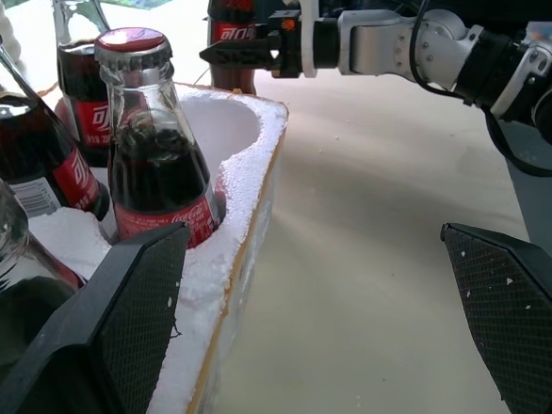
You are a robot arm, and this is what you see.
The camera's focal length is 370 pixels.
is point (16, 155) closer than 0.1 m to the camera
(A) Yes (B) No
(B) No

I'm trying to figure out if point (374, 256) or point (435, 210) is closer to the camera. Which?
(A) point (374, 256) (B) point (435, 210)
(A) point (374, 256)

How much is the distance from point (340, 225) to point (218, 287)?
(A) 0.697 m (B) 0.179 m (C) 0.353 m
(B) 0.179 m

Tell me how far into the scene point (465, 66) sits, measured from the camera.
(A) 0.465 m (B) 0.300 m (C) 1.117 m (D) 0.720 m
(B) 0.300 m

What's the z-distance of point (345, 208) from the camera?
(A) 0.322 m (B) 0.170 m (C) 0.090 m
(A) 0.322 m

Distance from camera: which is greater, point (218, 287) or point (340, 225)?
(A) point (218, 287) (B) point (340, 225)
(B) point (340, 225)

